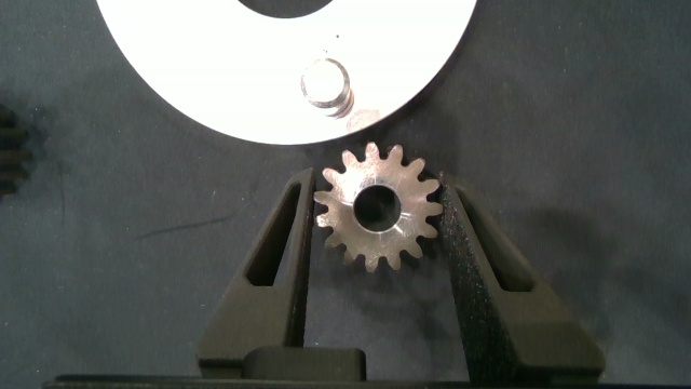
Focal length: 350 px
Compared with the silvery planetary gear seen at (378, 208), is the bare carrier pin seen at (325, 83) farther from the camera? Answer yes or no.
no

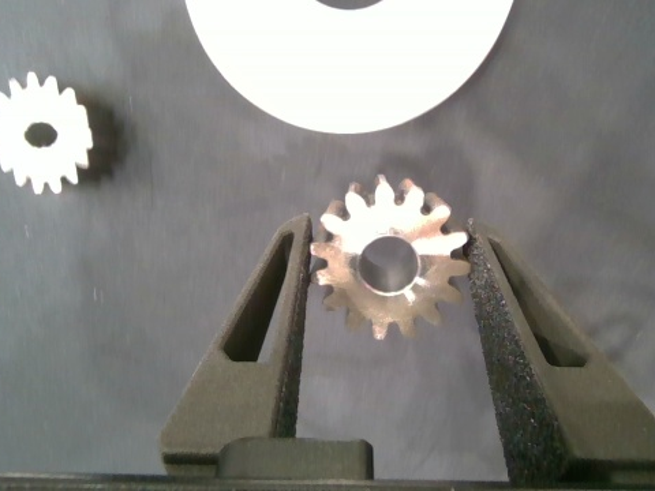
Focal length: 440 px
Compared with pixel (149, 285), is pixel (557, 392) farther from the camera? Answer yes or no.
no

